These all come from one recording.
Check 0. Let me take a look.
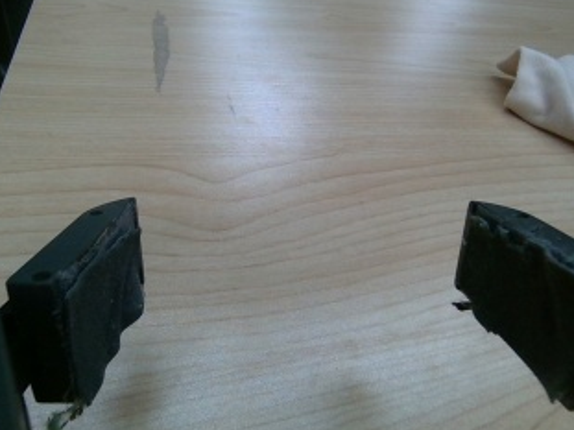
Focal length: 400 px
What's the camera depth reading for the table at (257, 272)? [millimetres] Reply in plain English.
From the viewpoint of this photo, the table at (257, 272) is 137 mm away.
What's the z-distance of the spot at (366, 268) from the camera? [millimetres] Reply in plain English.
Seen from the camera, the spot at (366, 268) lies at a depth of 147 mm.
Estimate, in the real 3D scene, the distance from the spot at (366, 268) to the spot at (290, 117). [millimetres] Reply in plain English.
The estimated distance from the spot at (290, 117) to the spot at (366, 268) is 90 mm.
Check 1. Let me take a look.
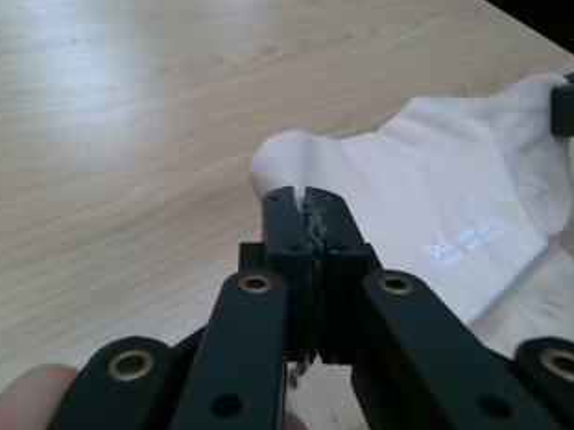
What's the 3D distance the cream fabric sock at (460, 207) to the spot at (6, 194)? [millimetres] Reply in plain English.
As the crow flies, the cream fabric sock at (460, 207) to the spot at (6, 194) is 197 mm.
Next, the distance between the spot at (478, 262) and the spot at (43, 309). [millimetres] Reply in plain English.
A straight line from the spot at (478, 262) to the spot at (43, 309) would be 161 mm long.
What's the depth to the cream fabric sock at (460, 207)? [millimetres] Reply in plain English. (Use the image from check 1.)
The camera is separated from the cream fabric sock at (460, 207) by 149 mm.
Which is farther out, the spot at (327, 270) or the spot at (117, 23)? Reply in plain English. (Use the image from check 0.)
Out of the spot at (327, 270) and the spot at (117, 23), the one further from the camera is the spot at (117, 23).
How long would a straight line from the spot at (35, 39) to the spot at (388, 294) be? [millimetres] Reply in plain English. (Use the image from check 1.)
The segment joining the spot at (35, 39) and the spot at (388, 294) has a length of 289 mm.
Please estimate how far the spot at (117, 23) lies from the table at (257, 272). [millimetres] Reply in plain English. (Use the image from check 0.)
As the crow flies, the spot at (117, 23) to the table at (257, 272) is 188 mm.
